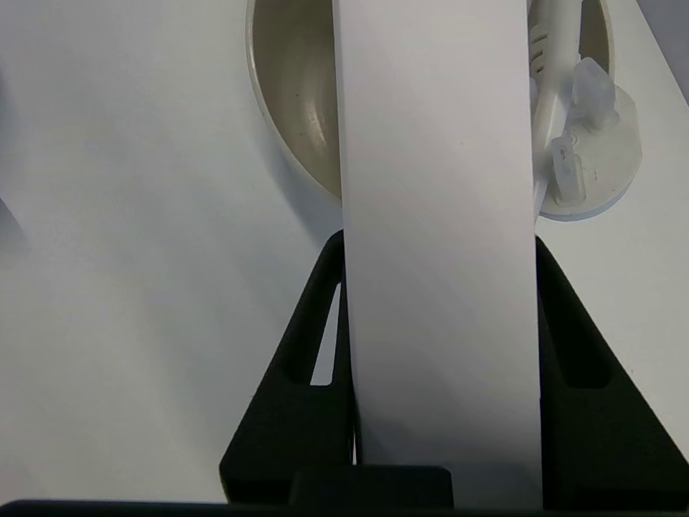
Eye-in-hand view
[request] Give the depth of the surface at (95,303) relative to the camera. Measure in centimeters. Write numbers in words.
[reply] nineteen centimetres
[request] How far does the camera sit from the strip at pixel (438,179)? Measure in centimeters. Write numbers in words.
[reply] eight centimetres
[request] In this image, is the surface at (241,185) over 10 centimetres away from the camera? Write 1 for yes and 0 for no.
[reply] 1
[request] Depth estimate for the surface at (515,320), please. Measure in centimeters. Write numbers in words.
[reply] eight centimetres
